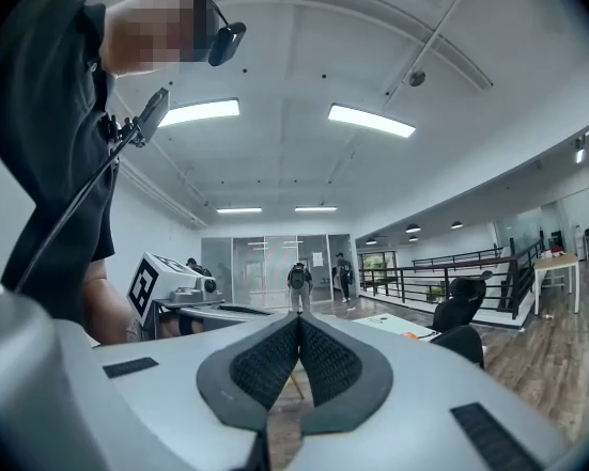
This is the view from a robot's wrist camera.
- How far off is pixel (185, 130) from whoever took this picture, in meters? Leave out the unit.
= 2.33
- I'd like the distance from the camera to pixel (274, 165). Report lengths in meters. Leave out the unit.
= 3.67
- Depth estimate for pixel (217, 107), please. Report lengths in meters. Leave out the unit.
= 1.27
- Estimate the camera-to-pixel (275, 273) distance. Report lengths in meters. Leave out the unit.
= 5.05
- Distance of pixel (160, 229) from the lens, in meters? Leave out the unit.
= 3.29
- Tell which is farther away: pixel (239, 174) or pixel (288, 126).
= pixel (239, 174)
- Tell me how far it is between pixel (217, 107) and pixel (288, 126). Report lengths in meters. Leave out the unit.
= 1.61
